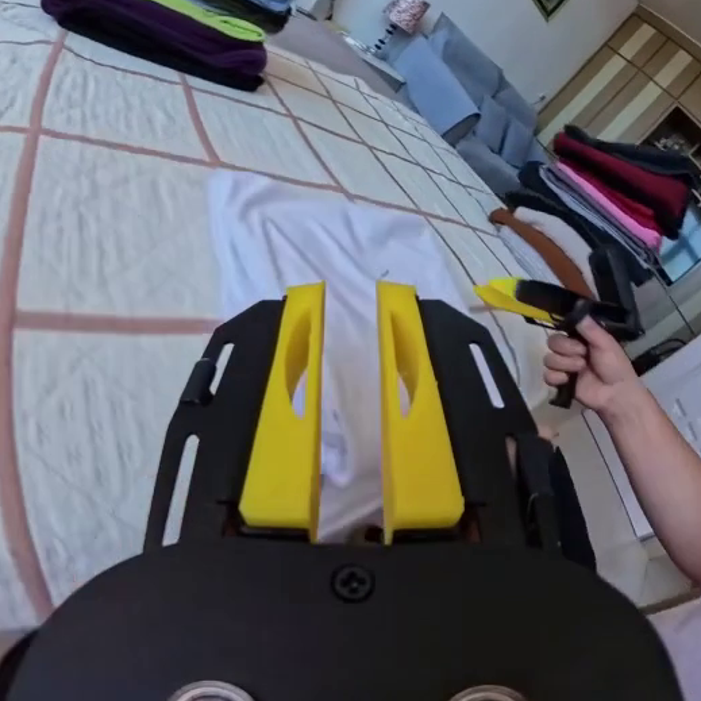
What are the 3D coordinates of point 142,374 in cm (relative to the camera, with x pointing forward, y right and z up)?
(20.2, -12.1, -1.7)

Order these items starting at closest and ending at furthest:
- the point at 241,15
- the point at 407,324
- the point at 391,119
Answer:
the point at 407,324
the point at 241,15
the point at 391,119

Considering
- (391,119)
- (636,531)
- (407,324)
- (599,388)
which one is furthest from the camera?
(636,531)

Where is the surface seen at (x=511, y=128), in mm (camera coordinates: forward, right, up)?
(2763, 1439, 1881)

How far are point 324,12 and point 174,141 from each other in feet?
7.233

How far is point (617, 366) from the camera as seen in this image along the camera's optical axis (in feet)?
1.053

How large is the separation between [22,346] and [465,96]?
91.09 inches

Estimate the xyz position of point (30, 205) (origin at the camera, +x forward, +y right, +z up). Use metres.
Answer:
(0.191, -0.223, 0.092)

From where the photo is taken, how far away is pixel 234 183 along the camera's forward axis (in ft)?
1.098

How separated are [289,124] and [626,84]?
4.212m

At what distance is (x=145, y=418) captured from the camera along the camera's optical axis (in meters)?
0.193

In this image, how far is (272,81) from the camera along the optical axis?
593 millimetres

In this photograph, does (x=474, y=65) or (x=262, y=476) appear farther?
(x=474, y=65)

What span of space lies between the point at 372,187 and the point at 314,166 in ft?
0.368

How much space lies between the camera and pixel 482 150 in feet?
7.694

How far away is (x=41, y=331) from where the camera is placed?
16.8 cm

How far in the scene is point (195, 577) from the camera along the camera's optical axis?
51 millimetres

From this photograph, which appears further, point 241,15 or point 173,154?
point 241,15

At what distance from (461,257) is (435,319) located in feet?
1.730

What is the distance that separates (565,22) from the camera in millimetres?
2241

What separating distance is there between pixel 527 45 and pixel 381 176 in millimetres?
3333

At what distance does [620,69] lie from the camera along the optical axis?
8.395 ft

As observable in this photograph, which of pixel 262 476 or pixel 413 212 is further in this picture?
pixel 413 212
